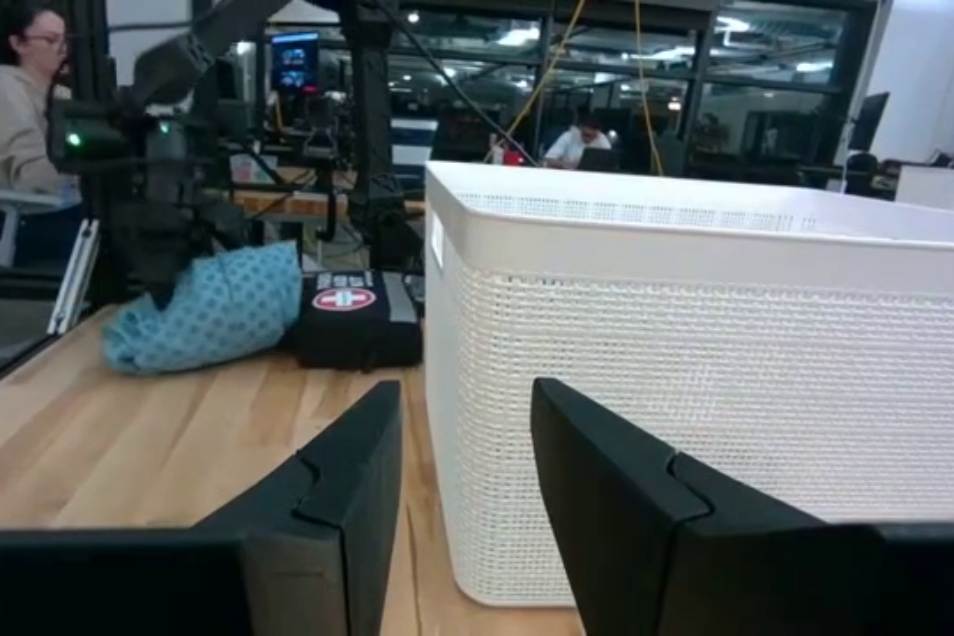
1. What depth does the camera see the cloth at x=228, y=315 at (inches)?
It's roughly 22.6 in from the lens.
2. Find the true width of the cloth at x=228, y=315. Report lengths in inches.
About 3.9 in, judging by the image.
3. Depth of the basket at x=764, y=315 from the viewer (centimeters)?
Close to 23.5 cm.
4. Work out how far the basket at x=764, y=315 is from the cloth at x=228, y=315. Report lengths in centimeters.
My estimate is 47.7 cm.
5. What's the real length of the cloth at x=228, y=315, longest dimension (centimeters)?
19.7 cm.
